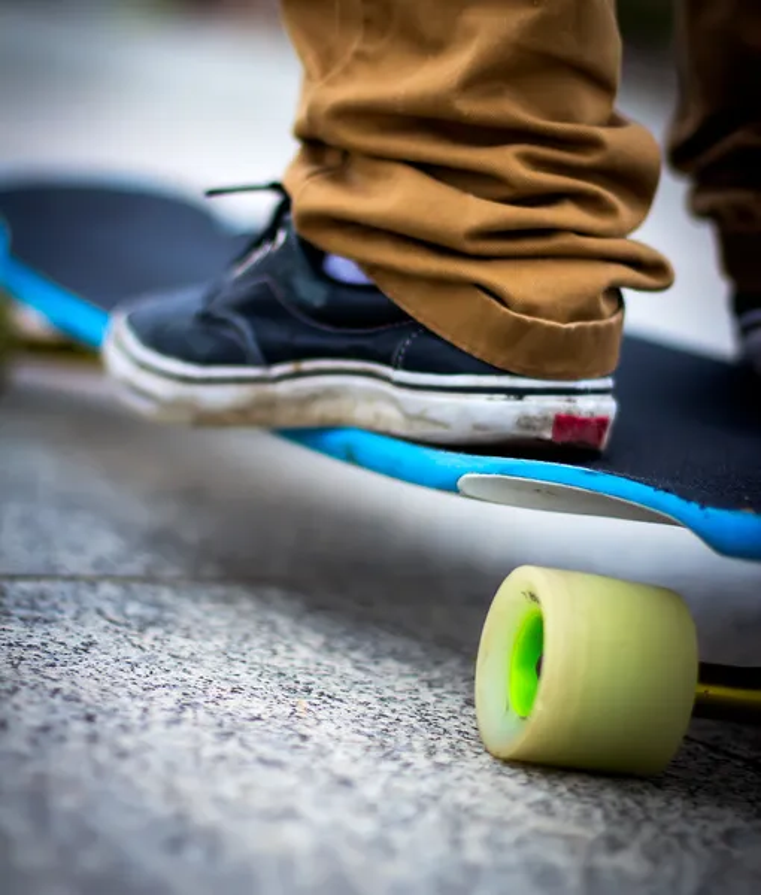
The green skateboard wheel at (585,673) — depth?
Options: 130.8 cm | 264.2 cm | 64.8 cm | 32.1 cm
64.8 cm
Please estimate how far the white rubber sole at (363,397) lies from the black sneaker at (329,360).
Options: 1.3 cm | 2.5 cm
2.5 cm
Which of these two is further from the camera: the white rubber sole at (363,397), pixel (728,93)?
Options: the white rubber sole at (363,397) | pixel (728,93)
pixel (728,93)
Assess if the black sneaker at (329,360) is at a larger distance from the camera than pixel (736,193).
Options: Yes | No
No
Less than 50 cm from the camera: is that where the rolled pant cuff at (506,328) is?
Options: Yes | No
No
